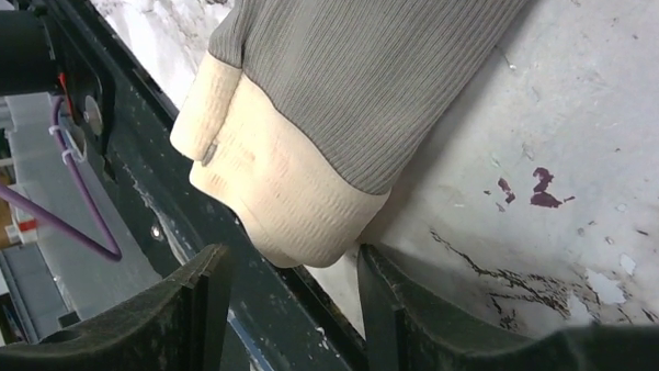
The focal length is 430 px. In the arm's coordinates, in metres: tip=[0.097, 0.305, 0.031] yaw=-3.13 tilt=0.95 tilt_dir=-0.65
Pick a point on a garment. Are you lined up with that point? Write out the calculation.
Garment: at (355, 33)
Where the gripper would land if it went straight down: (294, 254)
Gap right in the image: about 0.029 m
Gap up in the image: about 0.071 m
Image right, in the arm's axes = (cos(yaw), sin(yaw)) = (cos(-3.13), sin(-3.13)) = (-1.000, -0.012)
Image up, in the arm's axes = (-sin(yaw), cos(yaw)) = (0.012, -1.000)
Move = gap right * image right + gap up * image up = 0.029 * (-1.000, -0.012) + 0.071 * (0.012, -1.000) = (-0.028, -0.071) m
New position = tip + move = (0.097, 0.305) + (-0.028, -0.071) = (0.069, 0.234) m
Length of the move = sqrt((-0.028)^2 + (-0.071)^2) = 0.076 m
Lined up (within 0.02 m)? 0.076 >= 0.02, so no
